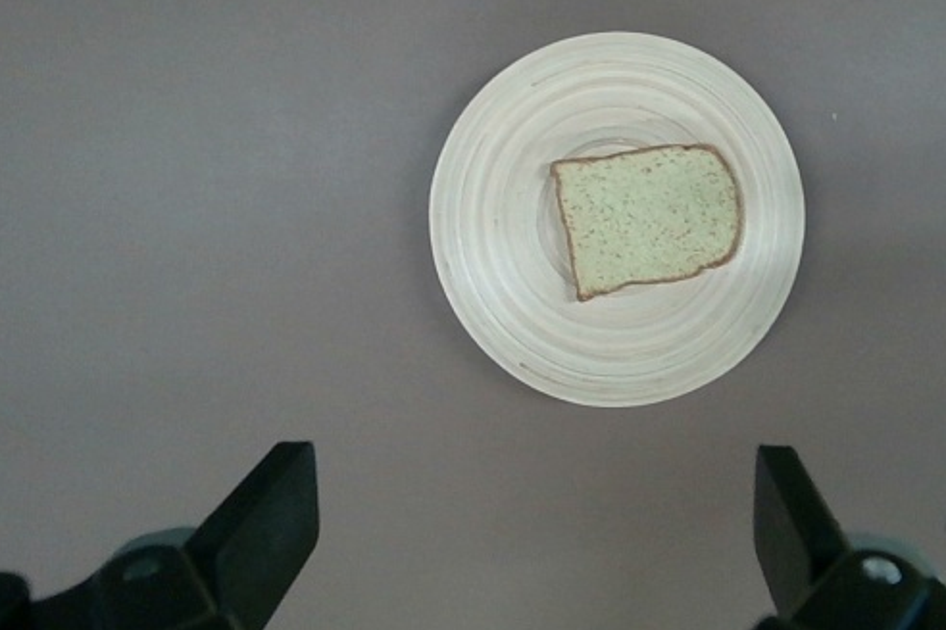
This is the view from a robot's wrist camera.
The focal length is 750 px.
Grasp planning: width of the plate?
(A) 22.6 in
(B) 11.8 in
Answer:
B
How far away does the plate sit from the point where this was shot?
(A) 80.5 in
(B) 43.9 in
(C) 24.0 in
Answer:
C
